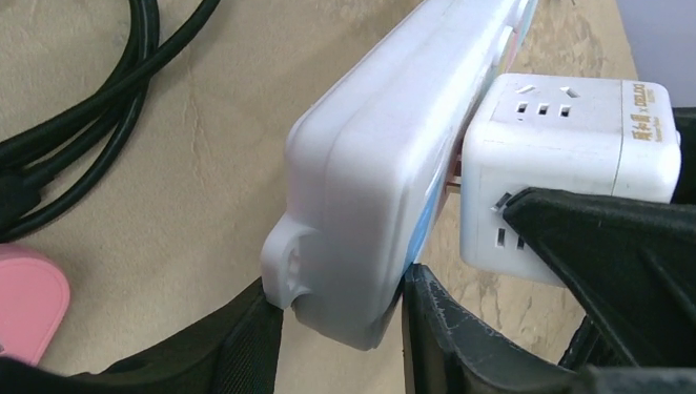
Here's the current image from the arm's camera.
the point at <527, 137> vs the point at <407, 102> nearer camera ... The point at <407, 102>
depth gap the point at <217, 178> vs the point at <329, 120> ... 0.112 m
the point at <595, 213> depth value ... 0.115 m
the point at <95, 267> depth value ... 0.180 m
the point at <24, 123> depth (from camera) ... 0.170 m
